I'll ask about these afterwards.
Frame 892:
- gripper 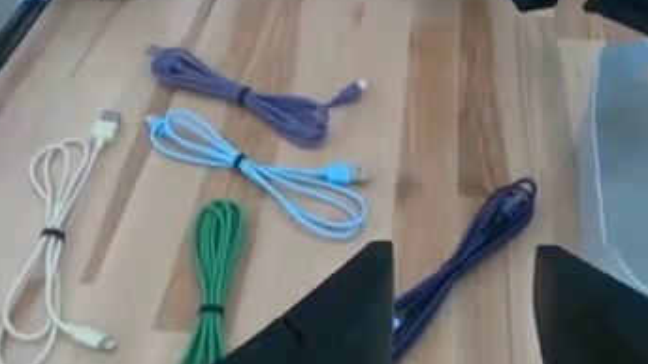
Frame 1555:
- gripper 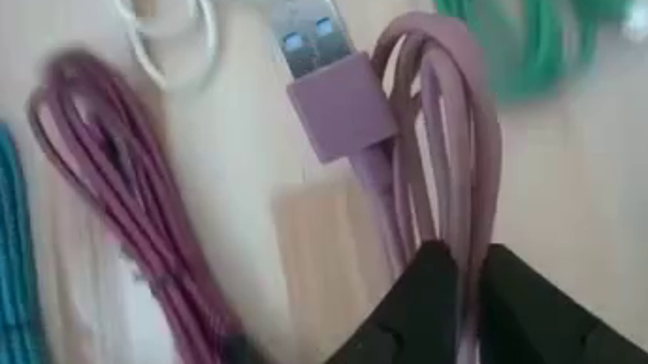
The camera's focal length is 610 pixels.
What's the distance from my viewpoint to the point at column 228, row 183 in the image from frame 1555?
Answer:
The estimated depth of the point at column 228, row 183 in the image from frame 1555 from the camera is 0.202m.
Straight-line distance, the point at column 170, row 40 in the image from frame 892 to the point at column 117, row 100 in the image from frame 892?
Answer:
The distance separating the point at column 170, row 40 in the image from frame 892 and the point at column 117, row 100 in the image from frame 892 is roughly 0.077m.
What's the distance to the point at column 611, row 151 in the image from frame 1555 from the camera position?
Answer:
As far as I can tell, the point at column 611, row 151 in the image from frame 1555 is 0.143m from the camera.
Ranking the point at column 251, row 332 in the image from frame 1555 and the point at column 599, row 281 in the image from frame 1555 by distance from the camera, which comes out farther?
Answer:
Comparing how far the point at column 251, row 332 in the image from frame 1555 and the point at column 599, row 281 in the image from frame 1555 are from the camera, the farther is the point at column 251, row 332 in the image from frame 1555.
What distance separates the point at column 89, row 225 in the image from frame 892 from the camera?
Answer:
The point at column 89, row 225 in the image from frame 892 lies at roughly 0.419m from the camera.
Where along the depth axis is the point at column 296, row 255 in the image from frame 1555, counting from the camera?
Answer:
The camera's distance to the point at column 296, row 255 in the image from frame 1555 comes out to 0.187m.
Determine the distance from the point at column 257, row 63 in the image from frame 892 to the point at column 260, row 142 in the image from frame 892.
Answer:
The real-world distance between the point at column 257, row 63 in the image from frame 892 and the point at column 260, row 142 in the image from frame 892 is approximately 0.087m.
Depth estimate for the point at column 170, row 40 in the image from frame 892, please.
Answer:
Looking through the camera, the point at column 170, row 40 in the image from frame 892 is about 0.532m away.
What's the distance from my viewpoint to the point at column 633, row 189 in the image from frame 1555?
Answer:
The distance between the lens and the point at column 633, row 189 in the image from frame 1555 is 0.139m.
